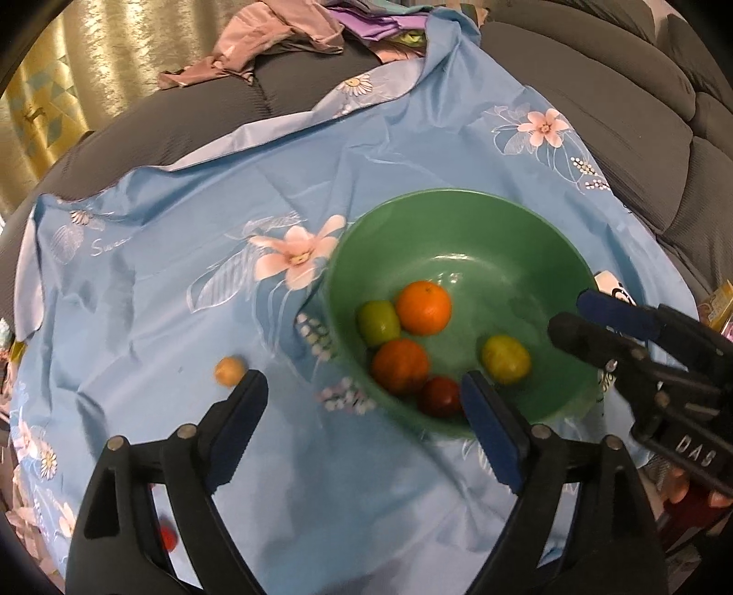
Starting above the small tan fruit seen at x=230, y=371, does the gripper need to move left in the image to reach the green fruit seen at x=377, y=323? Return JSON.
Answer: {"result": "no"}
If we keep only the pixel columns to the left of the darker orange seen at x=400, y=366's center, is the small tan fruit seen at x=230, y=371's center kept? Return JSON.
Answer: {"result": "yes"}
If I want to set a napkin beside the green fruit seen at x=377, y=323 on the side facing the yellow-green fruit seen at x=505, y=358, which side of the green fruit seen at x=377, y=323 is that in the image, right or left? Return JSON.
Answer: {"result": "right"}
